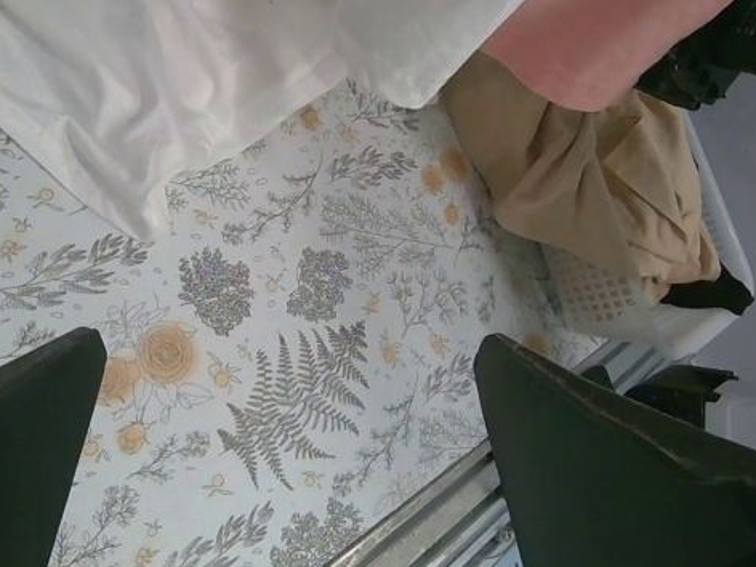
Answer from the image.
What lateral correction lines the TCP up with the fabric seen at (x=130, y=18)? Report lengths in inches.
I'd say 4.3 in to the left.

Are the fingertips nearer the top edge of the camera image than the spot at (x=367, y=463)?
Yep.

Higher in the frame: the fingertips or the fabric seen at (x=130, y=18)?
The fabric seen at (x=130, y=18) is higher in the frame.

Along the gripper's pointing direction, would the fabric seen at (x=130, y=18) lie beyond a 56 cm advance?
nope

